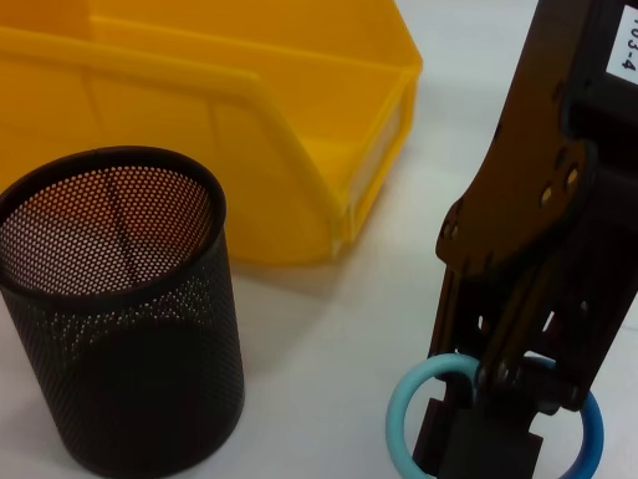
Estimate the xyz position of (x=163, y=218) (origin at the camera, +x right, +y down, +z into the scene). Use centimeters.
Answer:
(-6.3, -0.9, 30.8)

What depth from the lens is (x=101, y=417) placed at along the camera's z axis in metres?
0.276

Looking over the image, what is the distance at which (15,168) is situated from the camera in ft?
1.329

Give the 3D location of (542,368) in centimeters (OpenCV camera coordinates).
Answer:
(5.4, 3.1, 18.3)

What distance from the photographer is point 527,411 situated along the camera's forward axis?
0.614 feet

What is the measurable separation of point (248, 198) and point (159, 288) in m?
0.119

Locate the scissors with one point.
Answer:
(413, 409)

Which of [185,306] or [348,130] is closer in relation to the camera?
[185,306]

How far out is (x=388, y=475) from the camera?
30.1 cm

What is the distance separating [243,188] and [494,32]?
0.316 meters

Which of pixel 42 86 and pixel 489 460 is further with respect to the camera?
pixel 42 86

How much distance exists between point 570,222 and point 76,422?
198 mm

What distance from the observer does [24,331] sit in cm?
25.6

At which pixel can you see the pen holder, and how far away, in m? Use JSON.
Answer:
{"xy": [115, 319], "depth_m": 0.241}

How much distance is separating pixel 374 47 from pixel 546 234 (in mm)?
265

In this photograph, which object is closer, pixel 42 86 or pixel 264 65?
pixel 42 86

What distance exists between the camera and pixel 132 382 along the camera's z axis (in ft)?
0.869

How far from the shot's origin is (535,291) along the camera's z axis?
7.17 inches

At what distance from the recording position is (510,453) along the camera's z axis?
0.613 feet
